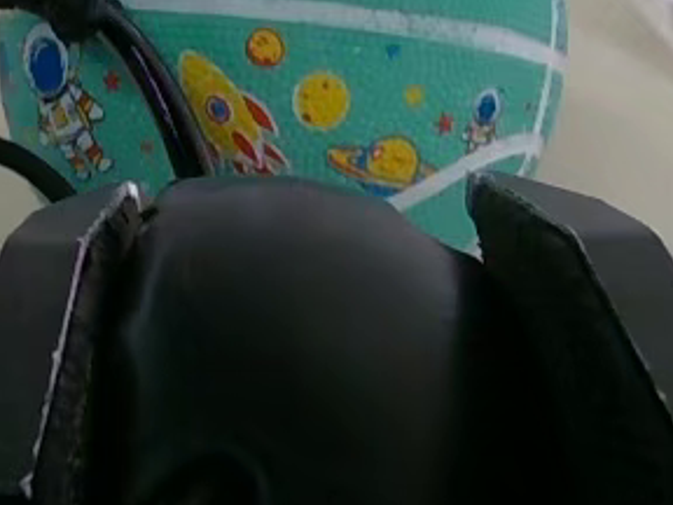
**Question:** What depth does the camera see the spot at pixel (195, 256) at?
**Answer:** 7.6 cm or so.

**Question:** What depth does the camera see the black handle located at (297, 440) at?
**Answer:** 6.9 cm or so.

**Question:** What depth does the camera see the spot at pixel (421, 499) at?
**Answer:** 7.0 cm or so.

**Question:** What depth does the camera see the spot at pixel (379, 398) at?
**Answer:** 7.2 cm or so.

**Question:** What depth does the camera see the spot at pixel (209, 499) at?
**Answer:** 6.9 cm or so.

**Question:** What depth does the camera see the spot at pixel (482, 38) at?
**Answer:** 22.5 cm or so.

